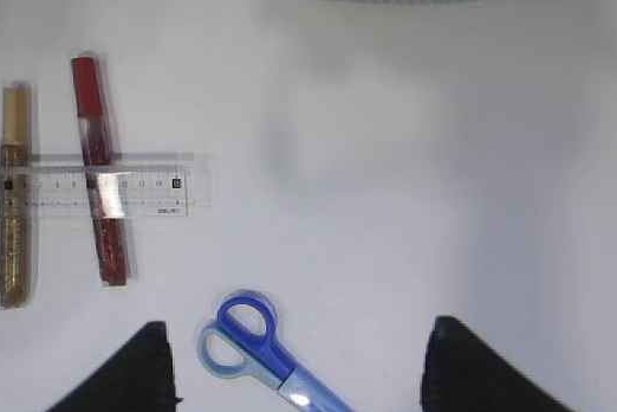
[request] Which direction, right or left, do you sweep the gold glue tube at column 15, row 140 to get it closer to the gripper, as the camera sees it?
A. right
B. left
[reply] A
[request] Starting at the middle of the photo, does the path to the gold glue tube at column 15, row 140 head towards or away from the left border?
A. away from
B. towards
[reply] B
